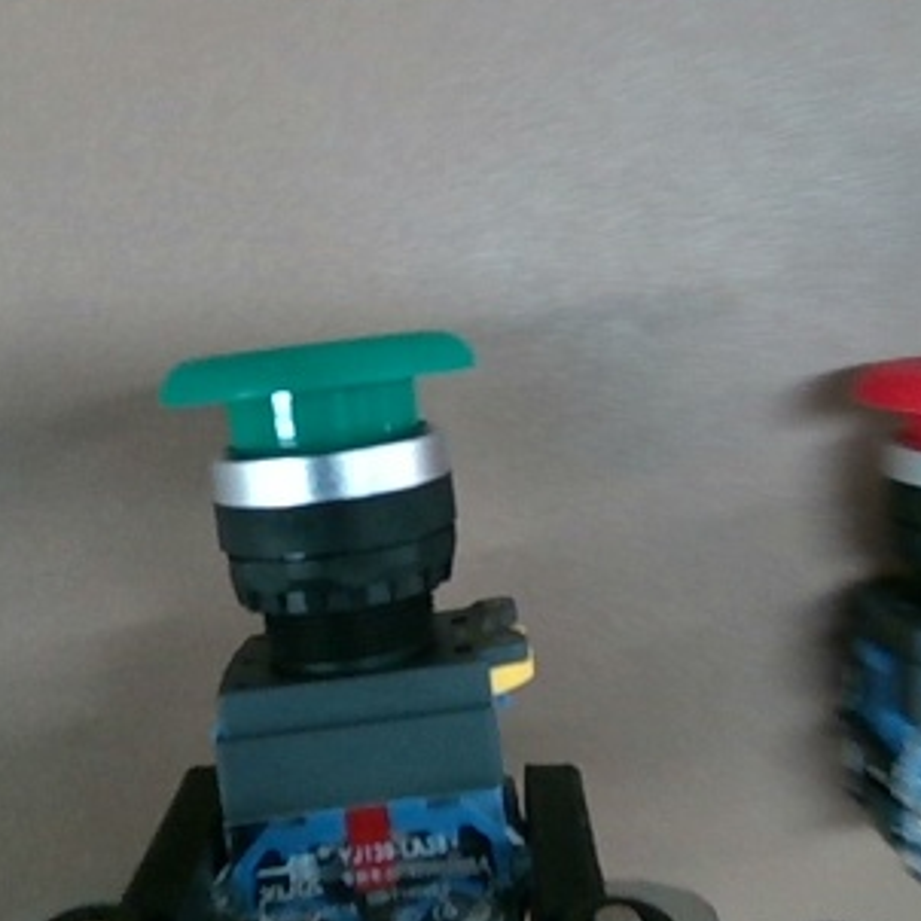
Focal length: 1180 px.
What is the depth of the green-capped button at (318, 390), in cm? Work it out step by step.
Physical size ≈ 1.2 cm
Edges: (313, 346), (325, 452)
Size in pixels = √((325 - 313)² + (452 - 346)²) = 107 px
Depth = focal length · physical size / size in pixels = 1180 · 1.2 / 107 = 13.2 cm
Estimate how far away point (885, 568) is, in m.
0.20
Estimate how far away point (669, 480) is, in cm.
19.6
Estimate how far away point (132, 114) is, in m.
0.19
